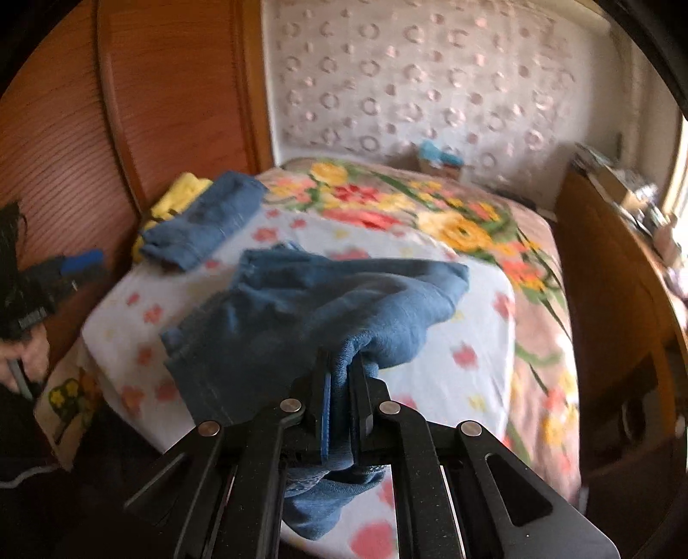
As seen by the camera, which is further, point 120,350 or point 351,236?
point 351,236

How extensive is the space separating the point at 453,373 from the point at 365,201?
0.944 metres

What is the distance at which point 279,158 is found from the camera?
2.244 m

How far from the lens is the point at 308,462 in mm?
63

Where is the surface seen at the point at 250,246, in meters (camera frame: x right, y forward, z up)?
(-0.155, 0.456, 0.069)

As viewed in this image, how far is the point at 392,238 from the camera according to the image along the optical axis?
46.7 cm

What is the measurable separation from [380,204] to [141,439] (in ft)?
3.634

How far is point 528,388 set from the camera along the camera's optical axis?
1.604 ft

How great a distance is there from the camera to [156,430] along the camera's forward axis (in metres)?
0.226

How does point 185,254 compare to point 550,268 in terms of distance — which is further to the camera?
point 550,268

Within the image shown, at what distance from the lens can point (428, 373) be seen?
287mm

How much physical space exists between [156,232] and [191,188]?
37.3 cm

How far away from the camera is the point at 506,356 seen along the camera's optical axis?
0.290 meters

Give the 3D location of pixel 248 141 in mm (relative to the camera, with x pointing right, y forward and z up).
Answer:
(-463, 1185, 751)

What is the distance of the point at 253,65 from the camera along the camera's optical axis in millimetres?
1480

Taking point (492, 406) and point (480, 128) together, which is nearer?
point (492, 406)

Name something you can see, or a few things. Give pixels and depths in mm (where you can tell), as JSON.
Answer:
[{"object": "flowered bed sheet", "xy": [451, 387], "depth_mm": 272}, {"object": "dark blue jeans", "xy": [301, 309]}]

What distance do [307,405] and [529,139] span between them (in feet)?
6.858
